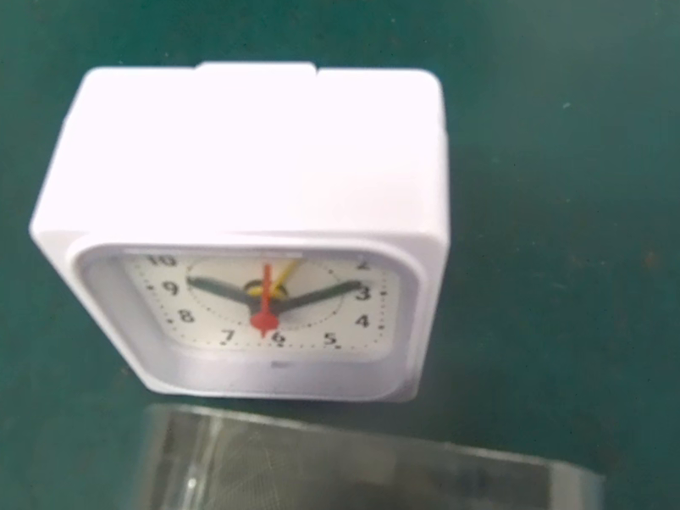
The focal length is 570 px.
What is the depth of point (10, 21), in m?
0.187
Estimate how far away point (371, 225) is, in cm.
8.1
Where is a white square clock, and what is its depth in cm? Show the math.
Location: (245, 213)
Edge pixels: (30, 223), (450, 235)
Size in the image = √((450 − 30)² + (235 − 223)²) = 420 px
True size ≈ 6.2 cm
Distance = focal length × true size / size in the image = 570 × 6.2 / 420 = 8.4 cm
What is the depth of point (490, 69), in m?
0.172
